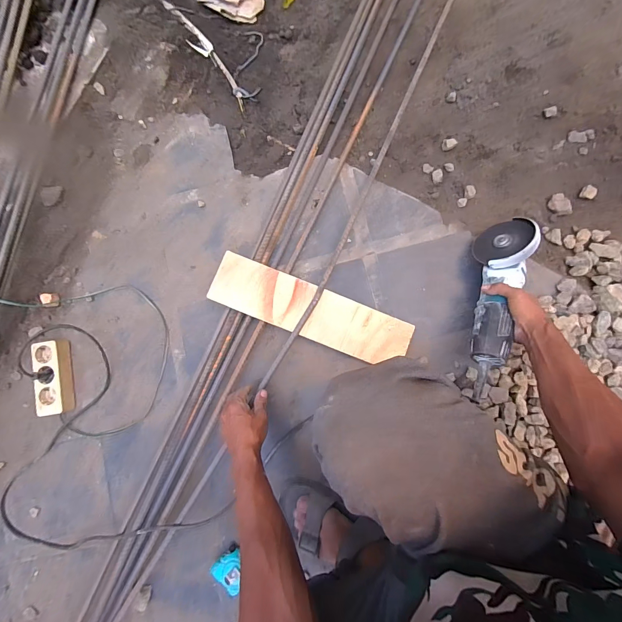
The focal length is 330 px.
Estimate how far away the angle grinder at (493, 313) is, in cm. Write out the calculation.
Edge pixels: (524, 217), (473, 399)
True size ~ 33.2 cm
Size in the image = sqrt((524 - 473)**2 + (399 - 217)**2) = 189 px
Depth = focal length * true size / size in the image = 330 * 33.2 / 189 = 58.0 cm
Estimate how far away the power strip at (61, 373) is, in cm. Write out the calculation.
Edge pixels: (50, 340), (56, 415)
True size ~ 16.4 cm
Size in the image = sqrt((56 - 50)**2 + (415 - 340)**2) = 75 px
Depth = focal length * true size / size in the image = 330 * 16.4 / 75 = 72.2 cm
